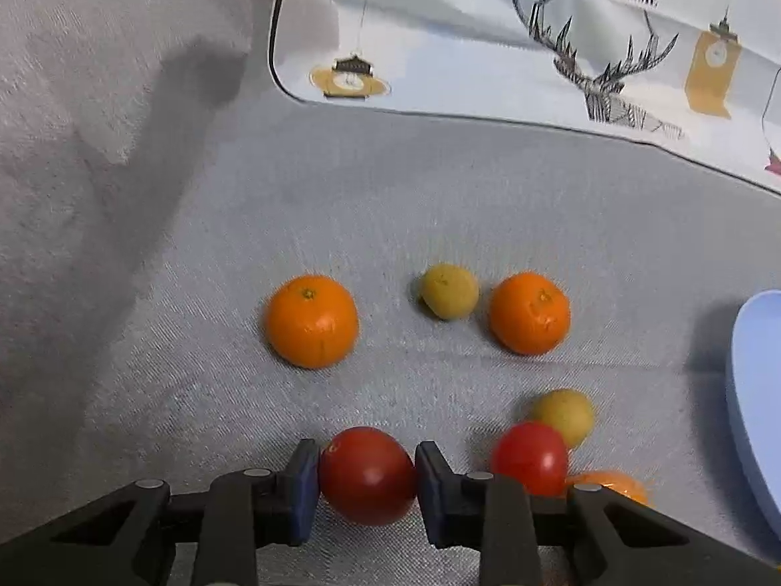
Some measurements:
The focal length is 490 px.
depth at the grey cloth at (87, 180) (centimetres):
12.9
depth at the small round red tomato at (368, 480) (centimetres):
13.4
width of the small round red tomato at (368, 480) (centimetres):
3.0
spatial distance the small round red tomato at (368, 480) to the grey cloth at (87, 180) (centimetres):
12.4
